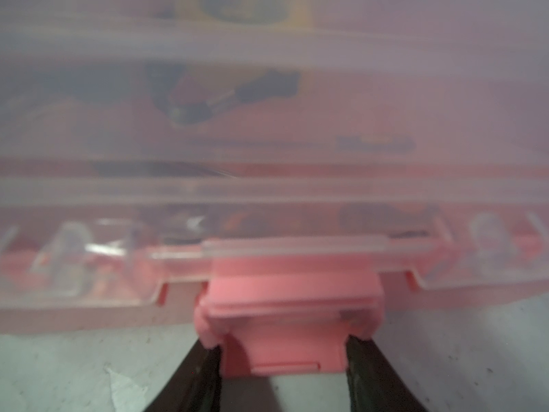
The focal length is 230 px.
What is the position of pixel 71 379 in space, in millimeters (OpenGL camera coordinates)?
(-77, -61, -91)

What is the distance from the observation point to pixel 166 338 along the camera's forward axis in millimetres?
99

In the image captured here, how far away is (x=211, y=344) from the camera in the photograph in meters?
0.079

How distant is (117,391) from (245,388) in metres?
0.048

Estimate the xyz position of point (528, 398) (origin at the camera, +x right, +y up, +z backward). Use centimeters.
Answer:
(10.6, -7.5, -9.4)

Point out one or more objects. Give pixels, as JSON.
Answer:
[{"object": "pink latch", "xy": [291, 320]}]

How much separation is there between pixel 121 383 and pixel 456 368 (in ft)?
0.451

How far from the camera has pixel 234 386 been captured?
0.090 meters

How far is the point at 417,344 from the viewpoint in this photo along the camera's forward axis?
10.3 centimetres

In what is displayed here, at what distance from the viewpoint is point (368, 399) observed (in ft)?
0.225

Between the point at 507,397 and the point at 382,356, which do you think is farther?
the point at 507,397

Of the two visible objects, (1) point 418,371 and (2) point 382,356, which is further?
(1) point 418,371

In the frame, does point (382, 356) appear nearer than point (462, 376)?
Yes

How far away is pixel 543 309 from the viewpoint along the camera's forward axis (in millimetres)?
115

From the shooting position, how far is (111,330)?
0.329 ft

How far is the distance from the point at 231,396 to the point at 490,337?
0.119 m

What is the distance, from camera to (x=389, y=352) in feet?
0.330
